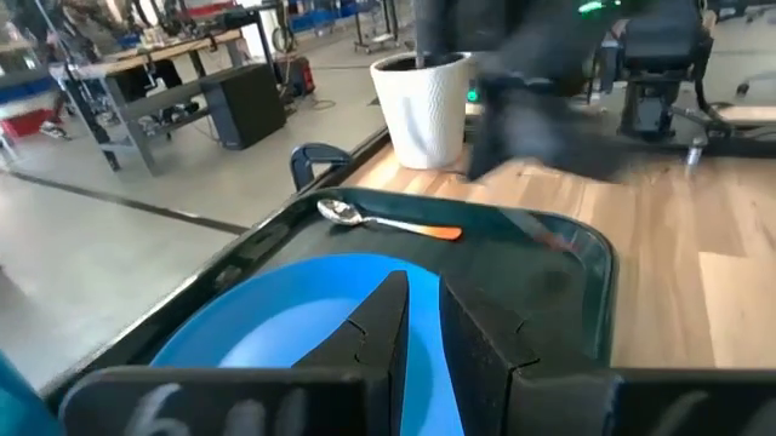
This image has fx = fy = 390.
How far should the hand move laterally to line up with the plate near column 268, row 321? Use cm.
left: 11.6 cm
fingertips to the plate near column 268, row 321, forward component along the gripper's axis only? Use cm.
19.1 cm
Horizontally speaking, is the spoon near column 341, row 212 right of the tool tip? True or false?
false
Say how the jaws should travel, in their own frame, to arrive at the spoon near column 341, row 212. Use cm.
left: 7.2 cm, down: 9.8 cm, forward: 35.7 cm
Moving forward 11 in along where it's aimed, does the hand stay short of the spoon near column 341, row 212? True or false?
true
